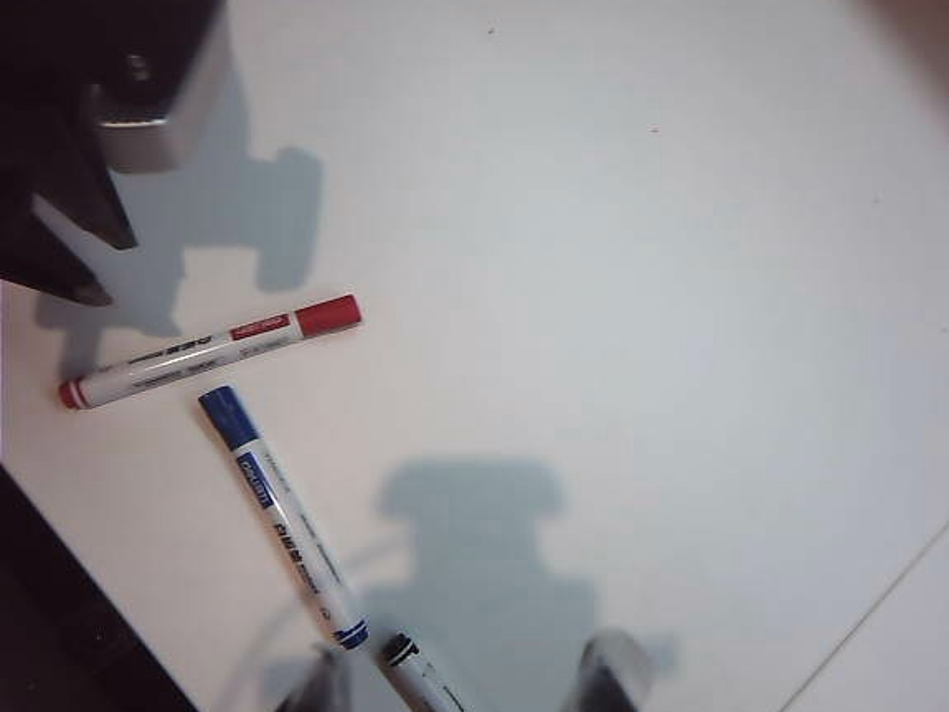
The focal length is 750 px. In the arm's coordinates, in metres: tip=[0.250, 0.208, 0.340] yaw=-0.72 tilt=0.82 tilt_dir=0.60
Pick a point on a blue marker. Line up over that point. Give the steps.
Blue marker: pixel (317, 572)
Where the gripper would land: (372, 562)
Error right in the picture ≈ -0.027 m
Error up in the picture ≈ -0.005 m
Picture right, in the arm's axes = (cos(yaw), sin(yaw)) = (cos(-0.72), sin(-0.72)) = (0.752, -0.659)
Picture up, in the arm's axes = (-sin(yaw), cos(yaw)) = (0.659, 0.752)
Move = error right * picture right + error up * picture up = -0.027 * (0.752, -0.659) + (-0.005) * (0.659, 0.752) = (-0.024, 0.014) m
Target = tip + move = (0.250, 0.208) + (-0.024, 0.014) = (0.226, 0.222) m
Distance to move = sqrt((-0.024)^2 + 0.014^2) = 0.028 m
Lined up already (within 0.02 m)? 0.028 >= 0.02, so no
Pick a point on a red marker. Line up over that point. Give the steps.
Red marker: pixel (182, 360)
Where the gripper would land: (372, 562)
Error right in the picture ≈ -0.099 m
Error up in the picture ≈ 0.095 m
Picture right, in the arm's axes = (cos(yaw), sin(yaw)) = (cos(-0.72), sin(-0.72)) = (0.752, -0.659)
Picture up, in the arm's axes = (-sin(yaw), cos(yaw)) = (0.659, 0.752)
Move = error right * picture right + error up * picture up = -0.099 * (0.752, -0.659) + 0.095 * (0.659, 0.752) = (-0.012, 0.137) m
Target = tip + move = (0.250, 0.208) + (-0.012, 0.137) = (0.238, 0.345) m
Distance to move = sqrt((-0.012)^2 + 0.137^2) = 0.138 m
Lined up already (within 0.02 m)? 0.138 >= 0.02, so no
